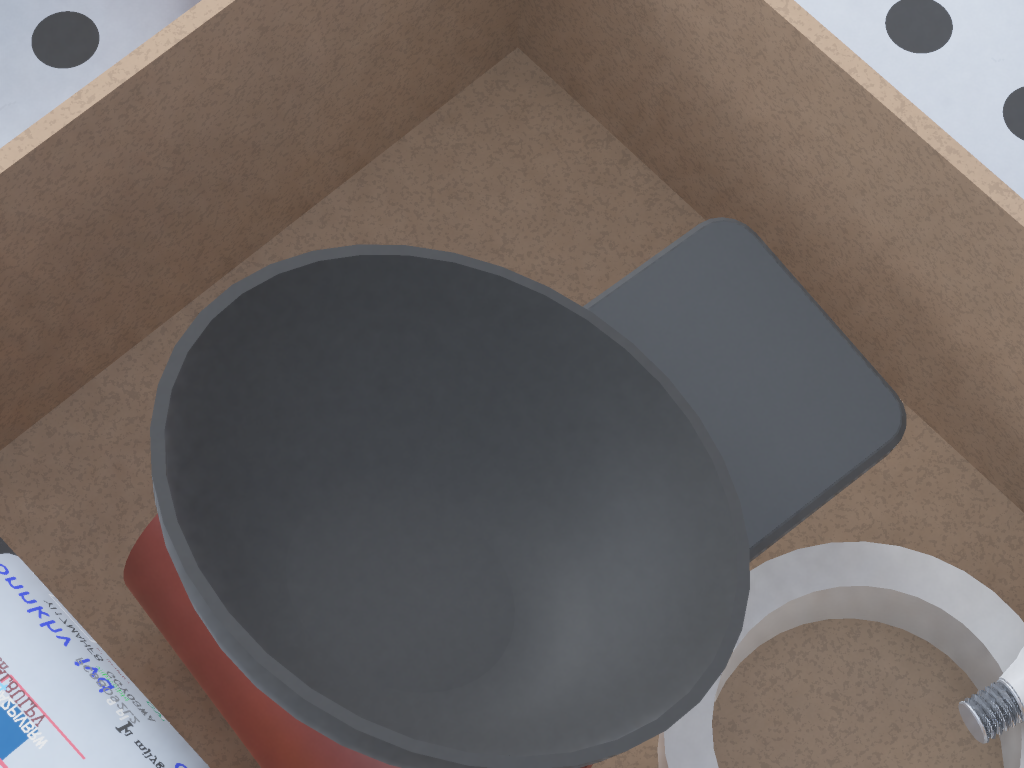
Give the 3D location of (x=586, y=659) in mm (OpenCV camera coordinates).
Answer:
(16, 61, 554)

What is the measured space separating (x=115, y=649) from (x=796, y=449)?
0.186 metres

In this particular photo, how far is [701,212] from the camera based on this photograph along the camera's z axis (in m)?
0.703

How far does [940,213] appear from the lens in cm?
59.7

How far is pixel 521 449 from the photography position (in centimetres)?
58.1

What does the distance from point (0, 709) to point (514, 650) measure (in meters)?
0.115

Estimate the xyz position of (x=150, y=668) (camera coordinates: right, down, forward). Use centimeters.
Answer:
(-9.3, 7.3, 64.7)

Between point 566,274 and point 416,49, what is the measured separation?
2.94 inches

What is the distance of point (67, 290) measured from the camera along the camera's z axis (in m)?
0.637

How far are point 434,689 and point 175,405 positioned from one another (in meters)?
0.084

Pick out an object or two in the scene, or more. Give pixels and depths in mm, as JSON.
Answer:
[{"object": "bowl", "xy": [446, 511], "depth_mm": 574}]

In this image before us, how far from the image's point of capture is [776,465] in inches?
23.43

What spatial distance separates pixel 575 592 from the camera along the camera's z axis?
0.568 m

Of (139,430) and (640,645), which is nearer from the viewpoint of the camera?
(640,645)

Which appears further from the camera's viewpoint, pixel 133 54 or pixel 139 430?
pixel 139 430

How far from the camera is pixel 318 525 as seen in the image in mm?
558

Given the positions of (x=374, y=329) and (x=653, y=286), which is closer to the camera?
(x=374, y=329)

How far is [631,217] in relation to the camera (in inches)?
27.74
